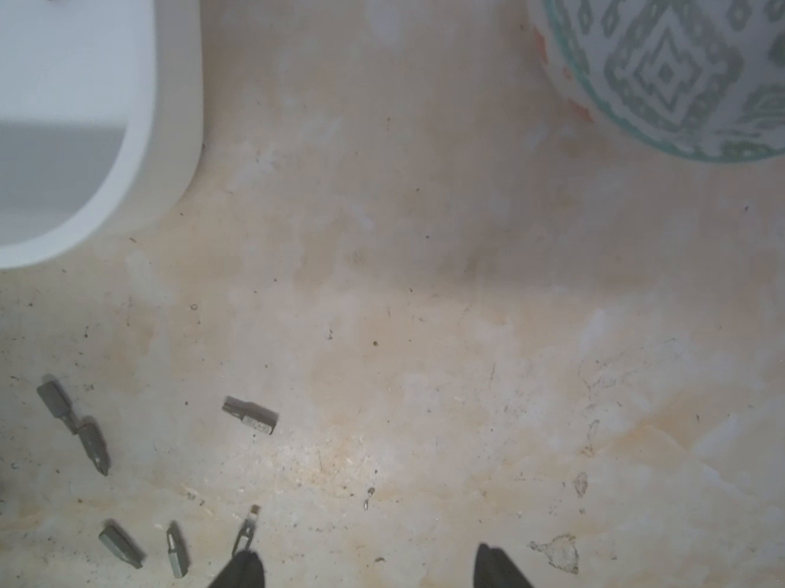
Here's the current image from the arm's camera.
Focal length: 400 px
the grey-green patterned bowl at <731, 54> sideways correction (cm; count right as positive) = +12.6
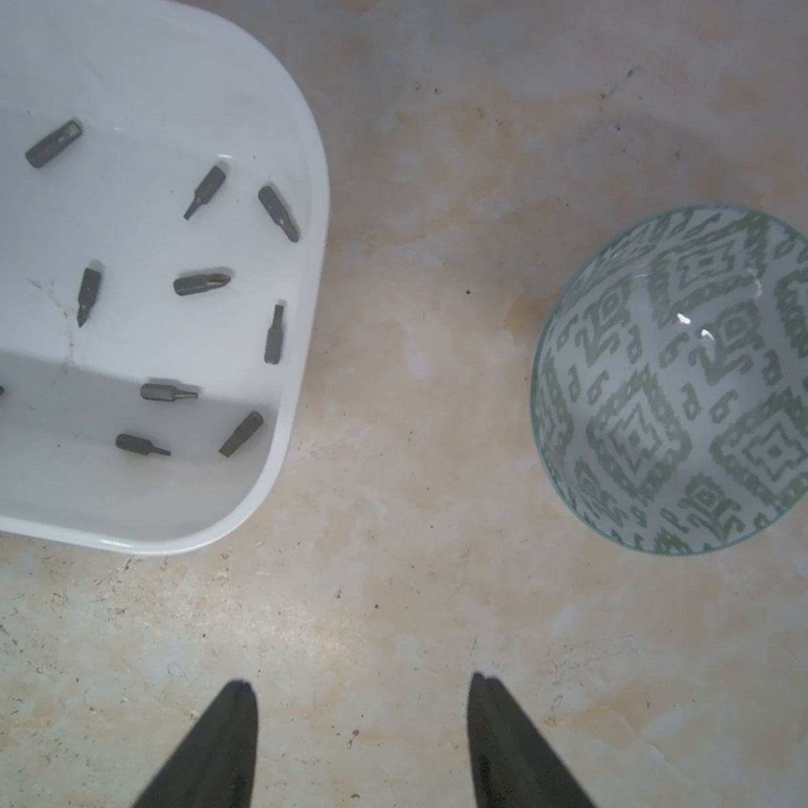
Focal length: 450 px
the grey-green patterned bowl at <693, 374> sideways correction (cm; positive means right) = +14.9
